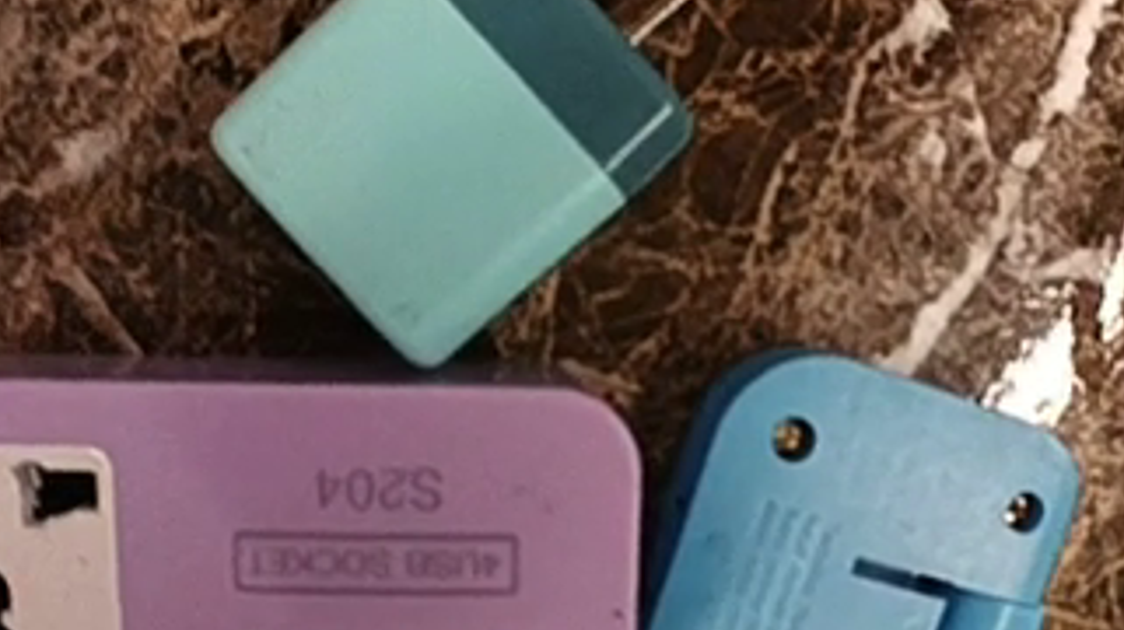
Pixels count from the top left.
Q: If the purple power strip and the teal charger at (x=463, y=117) swapped places, which way would the teal charger have to move across the image, right or left?
A: Left.
Q: Taking the top-left corner as the origin, which would have the maximum y pixel coordinate, the purple power strip or the teal charger?
A: The purple power strip.
Q: Reading the image from right to left, which do you come to first, the purple power strip or the teal charger?
A: The teal charger.
